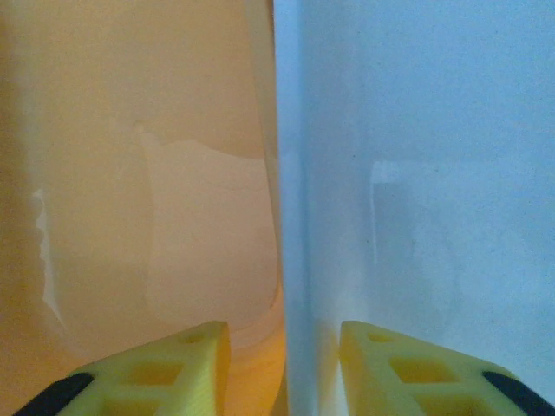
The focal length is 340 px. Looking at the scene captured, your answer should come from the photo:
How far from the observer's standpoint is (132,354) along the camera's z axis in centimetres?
7.0

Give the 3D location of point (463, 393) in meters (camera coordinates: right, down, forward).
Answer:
(0.032, 0.031, 0.057)

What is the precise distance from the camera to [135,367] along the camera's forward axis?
0.07 meters

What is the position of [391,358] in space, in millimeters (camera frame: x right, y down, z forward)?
(23, 30, 69)

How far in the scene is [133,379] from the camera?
2.60 inches

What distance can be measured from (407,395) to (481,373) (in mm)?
17

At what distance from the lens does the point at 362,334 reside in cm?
8.0

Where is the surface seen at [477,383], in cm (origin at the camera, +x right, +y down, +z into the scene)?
(3.5, 3.0, 5.9)

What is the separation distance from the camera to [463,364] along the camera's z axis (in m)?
0.07

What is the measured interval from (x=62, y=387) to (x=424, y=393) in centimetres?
6.3

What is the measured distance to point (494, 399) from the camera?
0.179 ft

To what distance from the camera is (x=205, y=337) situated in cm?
7.9

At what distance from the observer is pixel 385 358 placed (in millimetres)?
68

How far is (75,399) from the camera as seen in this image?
0.06 meters
